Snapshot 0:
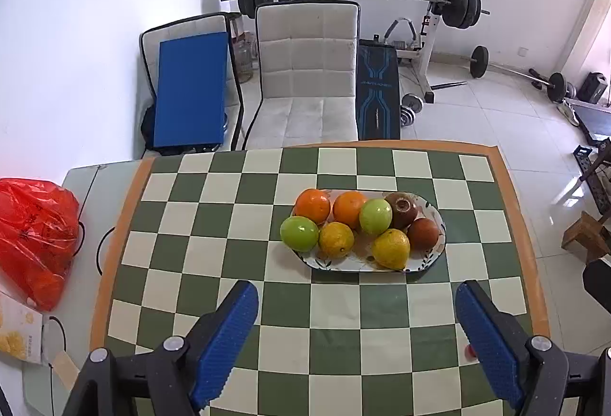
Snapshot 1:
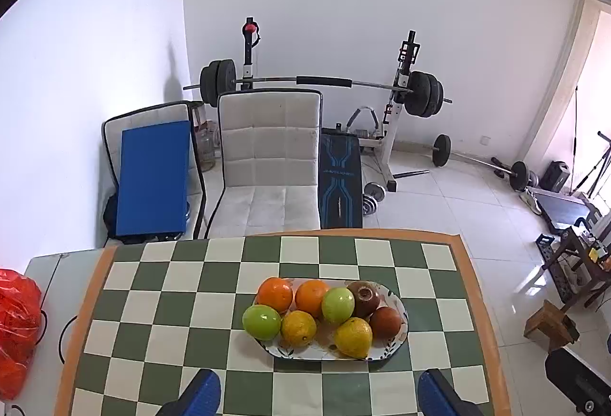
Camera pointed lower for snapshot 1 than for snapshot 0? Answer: no
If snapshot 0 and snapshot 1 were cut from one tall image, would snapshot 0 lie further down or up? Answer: down
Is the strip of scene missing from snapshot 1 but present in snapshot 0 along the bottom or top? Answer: bottom
